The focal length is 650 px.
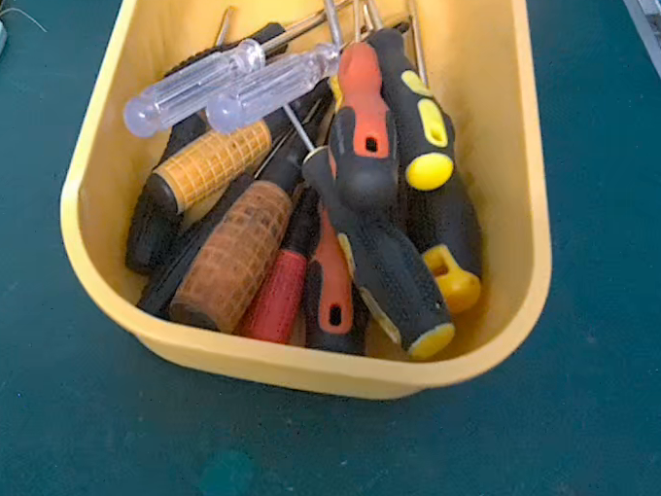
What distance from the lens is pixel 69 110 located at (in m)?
0.311

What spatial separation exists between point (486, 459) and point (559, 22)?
238mm

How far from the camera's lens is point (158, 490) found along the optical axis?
241 mm

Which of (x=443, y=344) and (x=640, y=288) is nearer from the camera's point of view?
(x=443, y=344)

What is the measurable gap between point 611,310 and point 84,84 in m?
0.269

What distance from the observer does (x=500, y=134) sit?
0.905ft

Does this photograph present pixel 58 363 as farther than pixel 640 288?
No

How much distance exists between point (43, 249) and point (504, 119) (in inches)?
7.91

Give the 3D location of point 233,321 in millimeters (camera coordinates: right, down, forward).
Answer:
(-37, 25, 243)

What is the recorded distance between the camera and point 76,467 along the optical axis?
0.238m

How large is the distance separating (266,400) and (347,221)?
7.4cm

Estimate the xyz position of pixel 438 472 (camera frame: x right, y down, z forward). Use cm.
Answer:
(3.8, 7.8, 26.6)

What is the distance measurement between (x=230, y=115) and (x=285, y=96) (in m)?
0.031

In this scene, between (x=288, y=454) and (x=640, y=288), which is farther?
(x=640, y=288)

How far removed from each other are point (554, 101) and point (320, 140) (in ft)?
0.465

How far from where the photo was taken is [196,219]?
0.276 meters

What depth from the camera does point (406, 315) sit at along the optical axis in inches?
9.29

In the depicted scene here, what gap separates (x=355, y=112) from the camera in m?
0.255

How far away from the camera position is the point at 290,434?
0.853 feet

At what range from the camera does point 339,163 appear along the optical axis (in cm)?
24.6

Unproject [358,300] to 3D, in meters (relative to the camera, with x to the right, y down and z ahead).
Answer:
(0.009, 0.018, 0.259)
